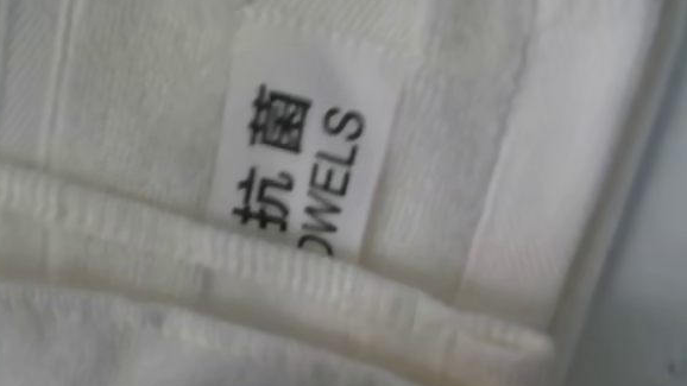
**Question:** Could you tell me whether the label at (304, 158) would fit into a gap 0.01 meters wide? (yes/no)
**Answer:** No

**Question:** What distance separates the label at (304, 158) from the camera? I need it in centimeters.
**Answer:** 12.8 centimeters

